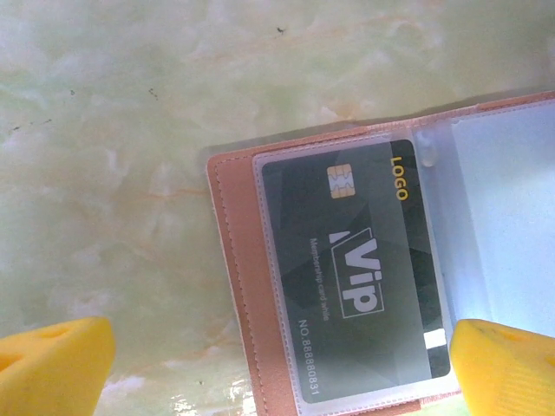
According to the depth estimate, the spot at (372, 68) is 13 cm from the camera.
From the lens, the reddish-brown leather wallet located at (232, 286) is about 13 cm away.
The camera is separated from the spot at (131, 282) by 12 cm.
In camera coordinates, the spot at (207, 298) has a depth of 12 cm.
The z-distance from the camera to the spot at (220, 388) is 12 cm.
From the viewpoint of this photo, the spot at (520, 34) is 13 cm away.
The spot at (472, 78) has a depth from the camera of 13 cm.
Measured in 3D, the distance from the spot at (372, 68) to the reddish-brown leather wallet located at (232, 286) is 10 cm.
